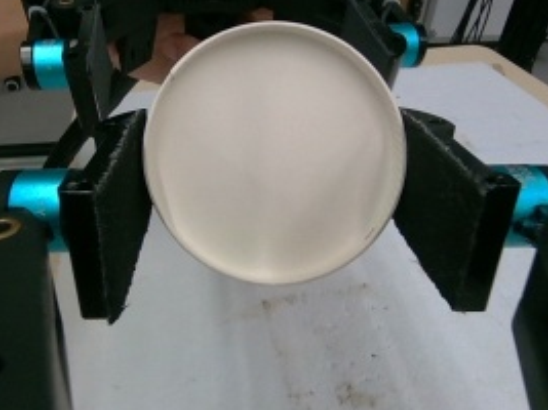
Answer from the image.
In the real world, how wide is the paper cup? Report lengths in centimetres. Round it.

5

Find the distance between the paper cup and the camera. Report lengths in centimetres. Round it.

10

